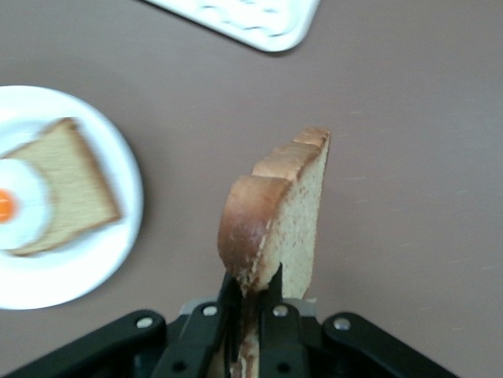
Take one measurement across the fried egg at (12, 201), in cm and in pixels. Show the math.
Physical span ≈ 9.0 cm
Edges: (12, 159), (12, 248)
Span in pixels = 248 - 159 = 89 px
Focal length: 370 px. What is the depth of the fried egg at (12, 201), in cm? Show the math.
Depth = focal length × physical span / span in pixels = 370 × 9.0 / 89 = 37.4 cm
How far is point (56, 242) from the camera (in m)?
0.372
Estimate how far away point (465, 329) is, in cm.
45.2
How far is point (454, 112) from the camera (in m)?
0.437
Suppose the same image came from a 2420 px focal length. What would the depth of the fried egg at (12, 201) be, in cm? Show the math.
Depth = focal length × physical span / span in pixels = 2420 × 9.0 / 89 = 244.7 cm
